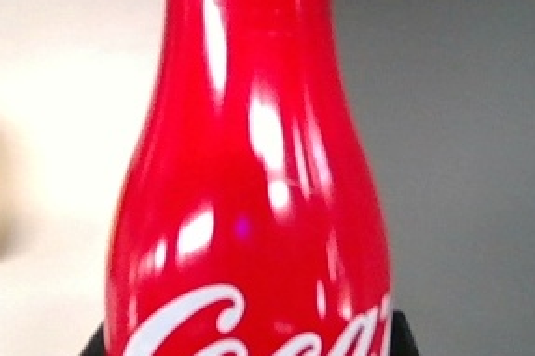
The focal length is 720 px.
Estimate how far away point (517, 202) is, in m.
0.360
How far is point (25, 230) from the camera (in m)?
0.376
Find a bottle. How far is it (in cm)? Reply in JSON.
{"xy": [248, 286], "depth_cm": 9.9}
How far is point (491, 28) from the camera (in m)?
0.359
